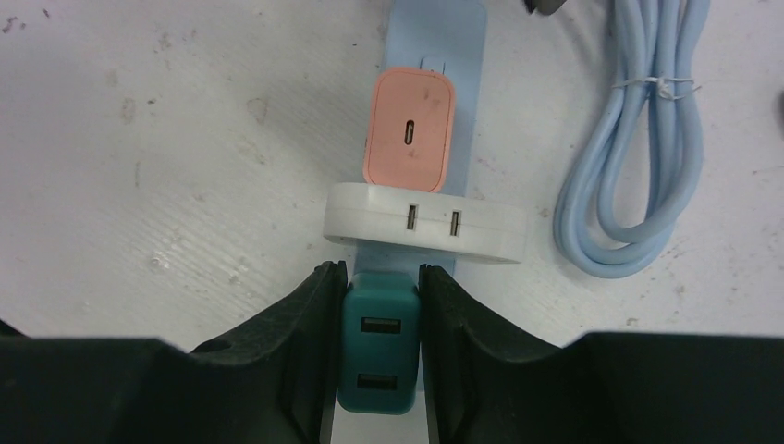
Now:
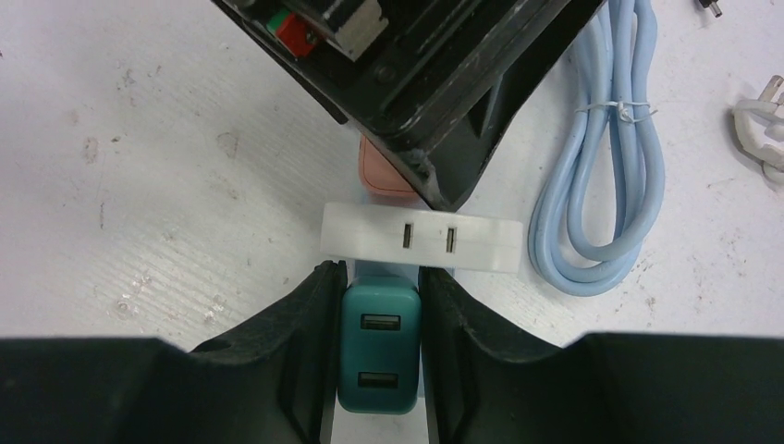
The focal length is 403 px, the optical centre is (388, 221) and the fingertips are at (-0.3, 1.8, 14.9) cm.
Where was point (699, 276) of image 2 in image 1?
[735, 266]
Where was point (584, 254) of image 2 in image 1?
[612, 236]
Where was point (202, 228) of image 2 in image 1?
[230, 191]
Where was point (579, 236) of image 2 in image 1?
[608, 217]
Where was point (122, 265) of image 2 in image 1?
[155, 223]
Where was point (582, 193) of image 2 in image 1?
[615, 174]
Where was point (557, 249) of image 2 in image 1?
[584, 229]
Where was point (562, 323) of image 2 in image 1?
[584, 305]
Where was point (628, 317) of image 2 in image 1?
[654, 304]
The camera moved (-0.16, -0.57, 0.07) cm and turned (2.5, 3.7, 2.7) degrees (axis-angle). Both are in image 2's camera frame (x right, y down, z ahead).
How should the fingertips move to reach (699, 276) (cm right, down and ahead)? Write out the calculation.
Same point in image 1: (735, 266)
Lens distortion: small
Corrected for the turn = (735, 266) rotated by (-2.5, -3.7, -2.7) degrees = (696, 266)
Parallax in y = 266 - 276 = -10 px
Pixels from centre = 266 - 221 = 45 px
Depth = (focal length * move down - pixels from centre * move ahead) / parallax = (403 * (-0.57) - 45 * 0.07) / (-10) = (-229.71 - 3.15) / (-10) = -232.86 / (-10) = 23.3 cm
Right of the camera ~ 18.3 cm
Down from the camera ~ 3.2 cm
Offset = (right, down, depth) - fingertips = (18.3, 3.2, 23.3) - (-0.3, 1.8, 14.9) = (18.6, 1.4, 8.4) cm
Is that point where the fingertips would close? no
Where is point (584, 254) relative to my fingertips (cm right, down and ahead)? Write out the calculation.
Same point in image 1: (612, 236)
Lens distortion: small
Corrected for the turn = (612, 236) rotated by (-2.5, -3.7, -2.7) degrees = (580, 243)
Parallax in y = 243 - 254 = -11 px
Pixels from centre = 243 - 221 = 22 px
Depth = (focal length * move down - pixels from centre * move ahead) / parallax = (403 * (-0.57) - 22 * 0.07) / (-11) = (-229.71 - 1.54) / (-11) = -231.25 / (-11) = 21.0 cm
Right of the camera = (x - centre x) * depth / focal length = (584 - 388) * 21.0 / 403 = 10.2 cm
Down from the camera = (y - centre y) * depth / focal length = (254 - 221) * 21.0 / 403 = 1.7 cm
Offset = (right, down, depth) - fingertips = (10.2, 1.7, 21.0) - (-0.3, 1.8, 14.9) = (10.5, -0.1, 6.1) cm
Is that point where the fingertips would close? no
